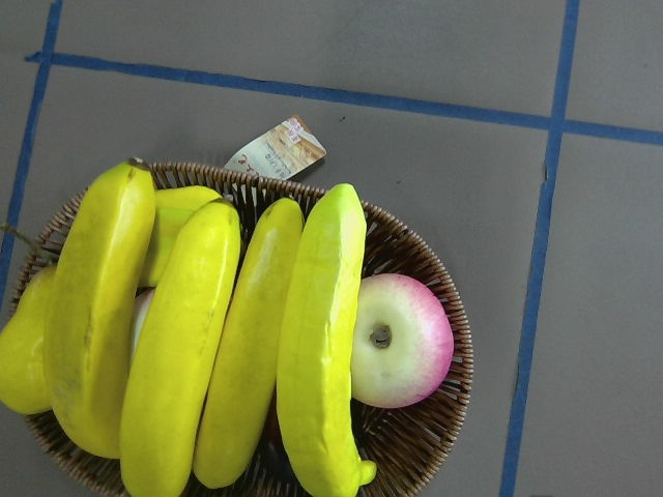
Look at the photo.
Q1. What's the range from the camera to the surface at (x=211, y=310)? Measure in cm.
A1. 25.4 centimeters

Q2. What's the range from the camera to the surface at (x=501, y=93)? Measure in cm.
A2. 36.0 centimeters

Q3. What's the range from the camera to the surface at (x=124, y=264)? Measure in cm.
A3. 26.2 centimeters

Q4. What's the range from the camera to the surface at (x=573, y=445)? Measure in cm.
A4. 34.3 centimeters

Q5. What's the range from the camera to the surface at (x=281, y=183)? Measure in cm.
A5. 31.8 centimeters

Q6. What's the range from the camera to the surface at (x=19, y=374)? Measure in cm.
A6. 27.7 centimeters

